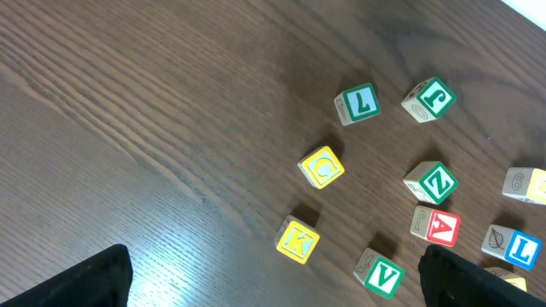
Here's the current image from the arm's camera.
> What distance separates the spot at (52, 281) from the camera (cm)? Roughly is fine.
7 cm
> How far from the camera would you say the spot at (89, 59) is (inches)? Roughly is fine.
12 in
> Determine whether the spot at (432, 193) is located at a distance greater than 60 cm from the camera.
no
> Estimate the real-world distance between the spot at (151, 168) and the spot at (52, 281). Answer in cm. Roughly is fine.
24 cm
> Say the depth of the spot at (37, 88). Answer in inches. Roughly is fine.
11 in
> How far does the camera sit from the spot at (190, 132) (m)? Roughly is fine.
0.30 m
